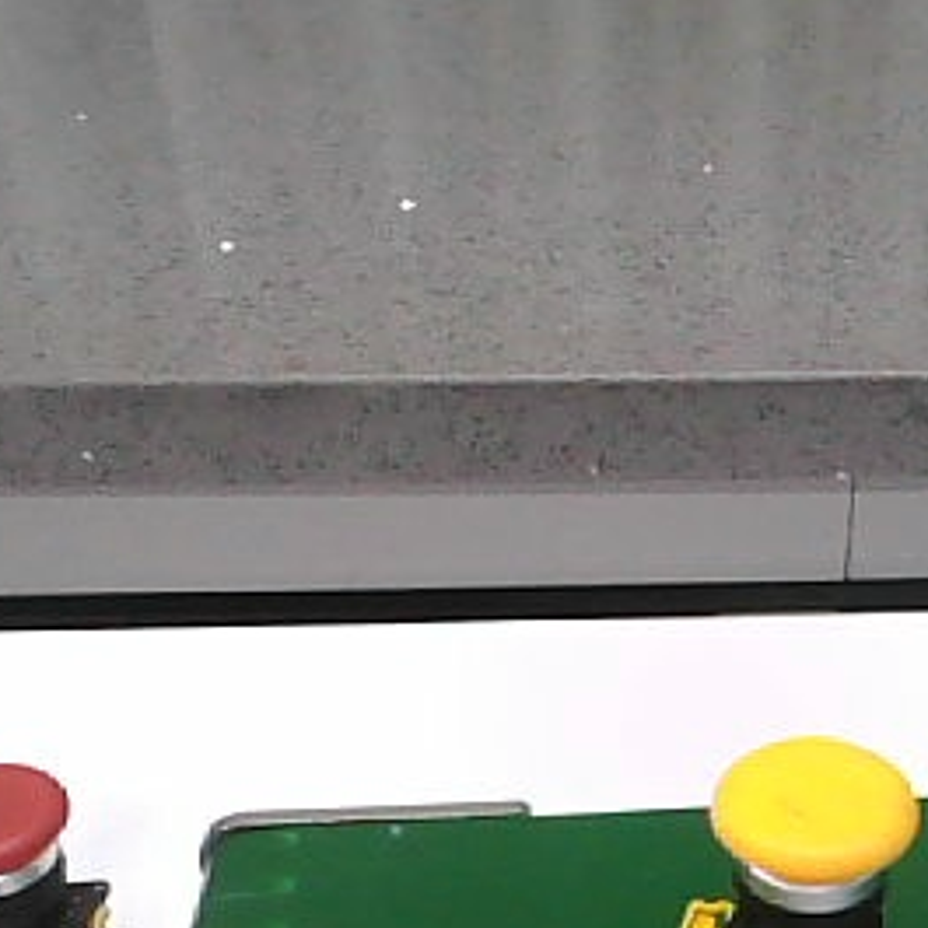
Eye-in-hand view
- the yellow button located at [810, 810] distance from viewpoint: 32.7 centimetres
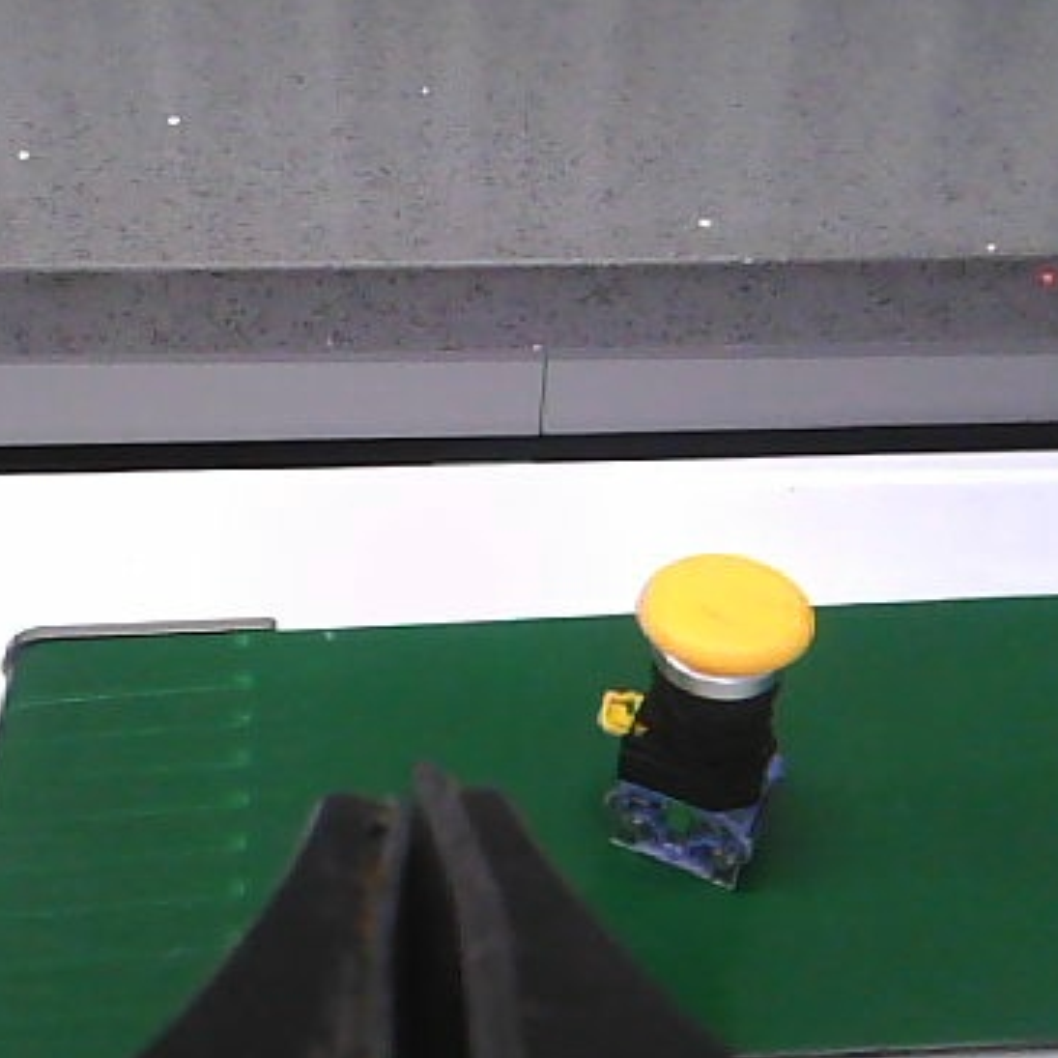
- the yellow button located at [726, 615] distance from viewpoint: 31.4 centimetres
